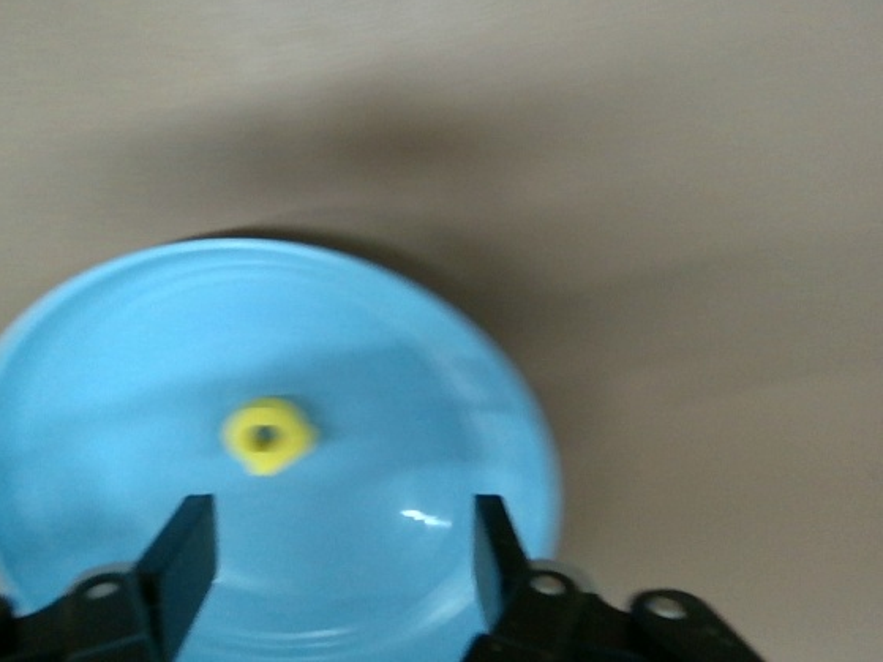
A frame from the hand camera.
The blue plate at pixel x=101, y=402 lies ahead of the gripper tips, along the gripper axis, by 1.8 inches.
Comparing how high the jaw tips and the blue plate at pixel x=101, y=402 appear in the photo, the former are lower.
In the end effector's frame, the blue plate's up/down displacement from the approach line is 0.8 inches up.
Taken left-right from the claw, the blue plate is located 3.4 inches left.
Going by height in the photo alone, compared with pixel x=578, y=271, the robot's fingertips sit lower.
